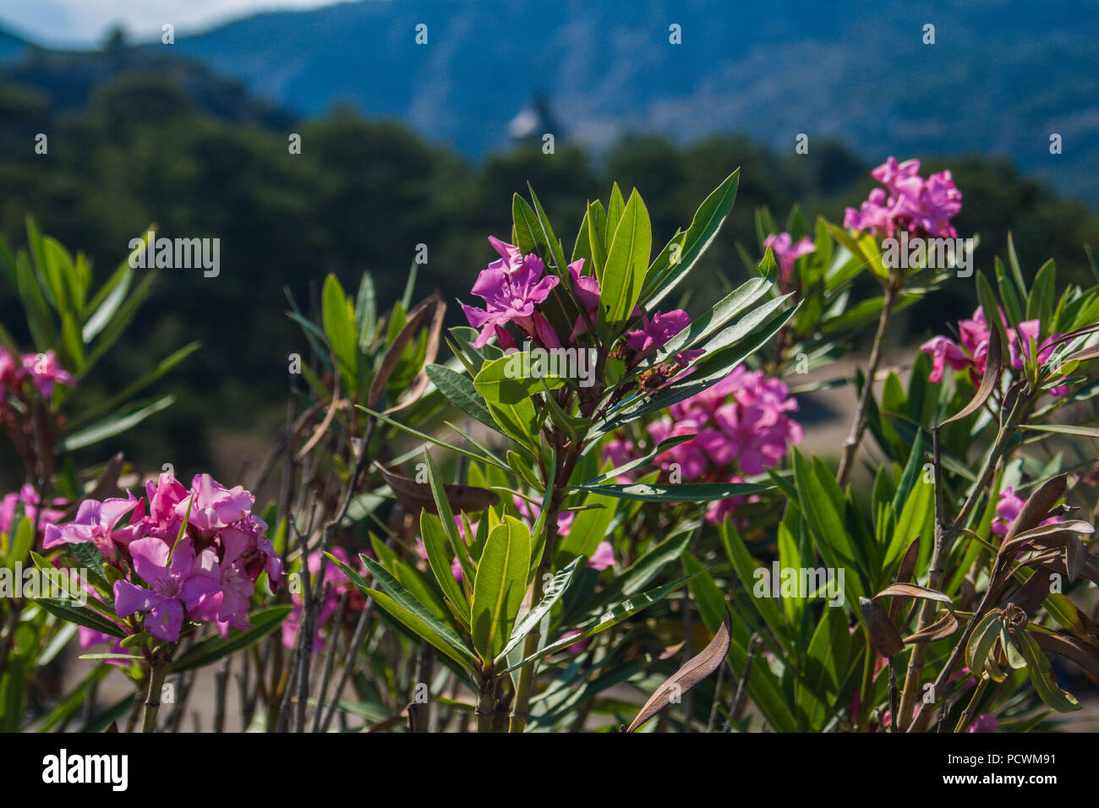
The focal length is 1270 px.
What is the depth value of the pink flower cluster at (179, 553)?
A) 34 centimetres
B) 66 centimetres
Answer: B
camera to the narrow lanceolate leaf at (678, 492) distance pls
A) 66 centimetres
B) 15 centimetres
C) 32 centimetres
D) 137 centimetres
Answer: A
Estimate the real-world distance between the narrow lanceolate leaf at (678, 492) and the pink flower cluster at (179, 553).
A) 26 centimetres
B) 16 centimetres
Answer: A
